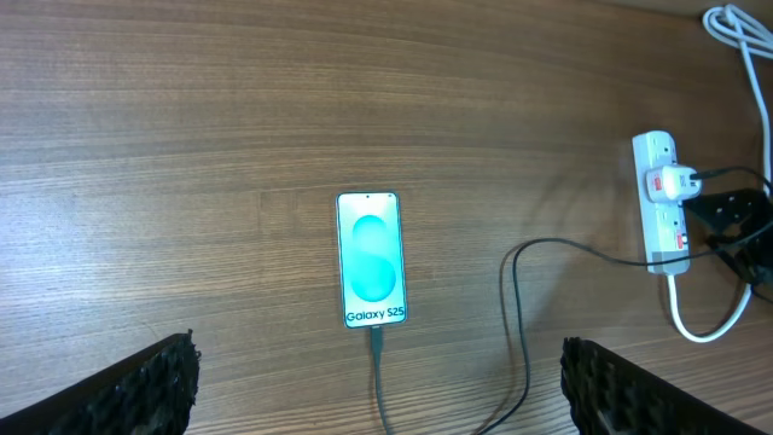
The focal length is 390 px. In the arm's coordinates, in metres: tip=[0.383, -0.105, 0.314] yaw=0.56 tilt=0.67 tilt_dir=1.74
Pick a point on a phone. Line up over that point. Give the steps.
Phone: pixel (375, 297)
Going straight down, the gripper lands at: (293, 295)
Offset right in the image ~ 0.087 m
Offset up in the image ~ -0.001 m
Image right, in the arm's axes = (cos(yaw), sin(yaw)) = (cos(0.56), sin(0.56)) = (0.847, 0.531)
Image up, in the arm's axes = (-sin(yaw), cos(yaw)) = (-0.531, 0.847)
Move = offset right * image right + offset up * image up = 0.087 * (0.847, 0.531) + (-0.001) * (-0.531, 0.847) = (0.074, 0.045) m
New position = tip + move = (0.383, -0.105) + (0.074, 0.045) = (0.457, -0.060) m
Length of the move = sqrt(0.074**2 + 0.045**2) = 0.087 m
Lined up before the move (within 0.02 m)? 0.087 >= 0.02, so no
